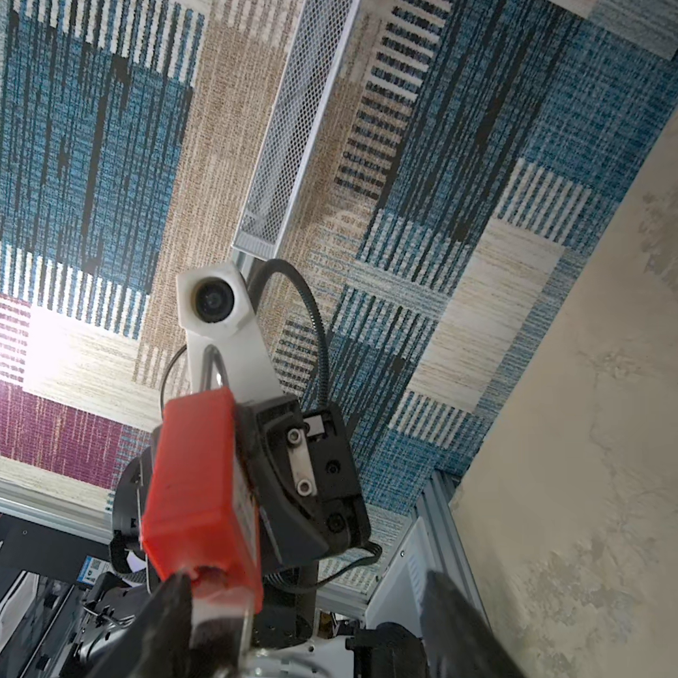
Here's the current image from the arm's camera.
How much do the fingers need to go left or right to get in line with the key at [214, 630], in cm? left by 2.0 centimeters
